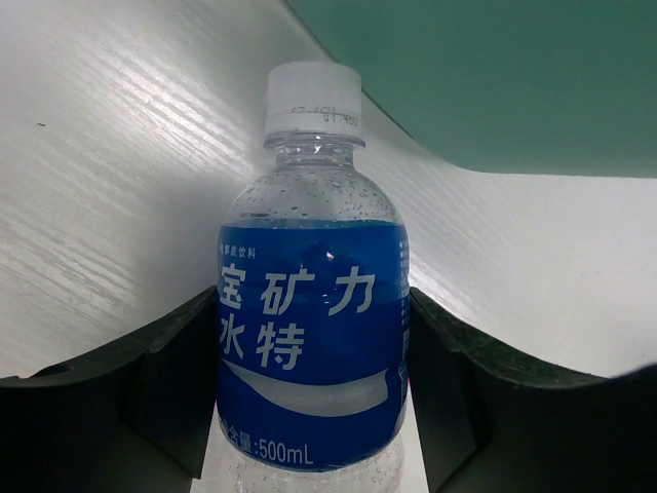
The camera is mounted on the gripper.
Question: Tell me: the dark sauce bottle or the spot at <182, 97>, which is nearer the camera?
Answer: I don't see any dark sauce bottle in this image.

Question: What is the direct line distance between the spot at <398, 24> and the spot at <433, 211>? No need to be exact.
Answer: 95mm

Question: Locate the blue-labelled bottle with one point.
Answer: <310, 340>

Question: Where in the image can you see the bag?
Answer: I don't see the bag anywhere in the frame.

